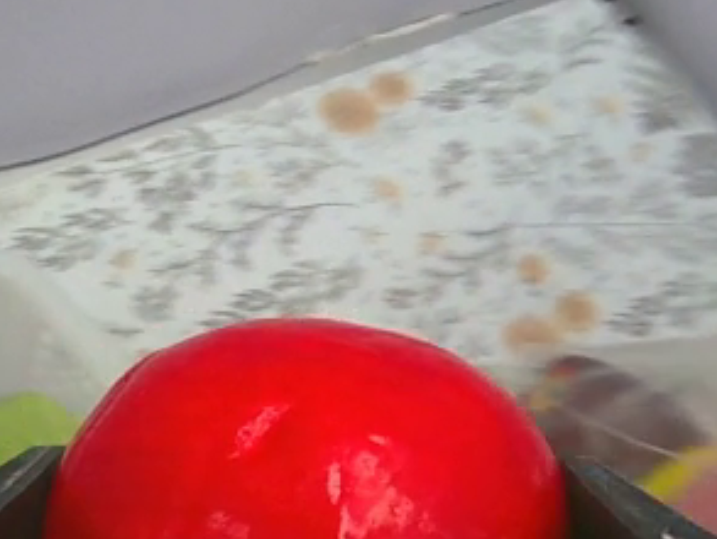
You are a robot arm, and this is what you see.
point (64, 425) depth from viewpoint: 393 millimetres
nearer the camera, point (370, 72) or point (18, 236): Point (18, 236)
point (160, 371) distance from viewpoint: 126 millimetres
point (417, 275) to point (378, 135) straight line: 111 millimetres
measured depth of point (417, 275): 597 millimetres
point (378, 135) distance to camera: 653 millimetres
